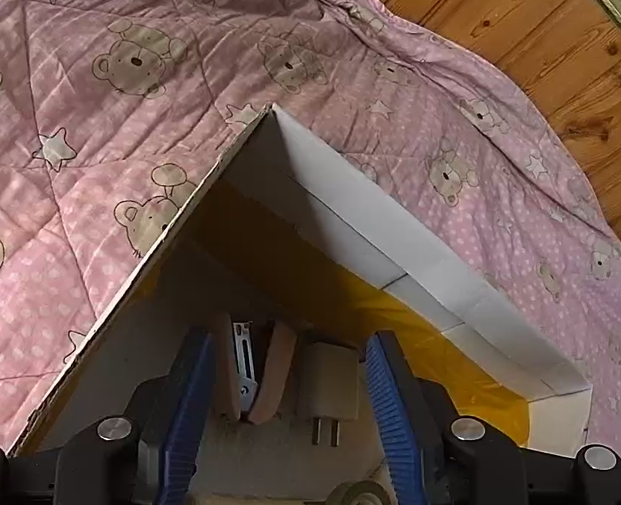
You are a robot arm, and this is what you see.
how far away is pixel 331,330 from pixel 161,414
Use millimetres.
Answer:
175 millimetres.
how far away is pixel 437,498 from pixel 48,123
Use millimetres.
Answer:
260 millimetres.
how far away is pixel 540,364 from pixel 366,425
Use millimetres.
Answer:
111 millimetres.
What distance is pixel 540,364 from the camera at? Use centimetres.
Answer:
20.8 centimetres.
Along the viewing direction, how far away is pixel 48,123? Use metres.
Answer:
0.226 metres.
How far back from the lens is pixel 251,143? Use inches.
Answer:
6.8 inches.
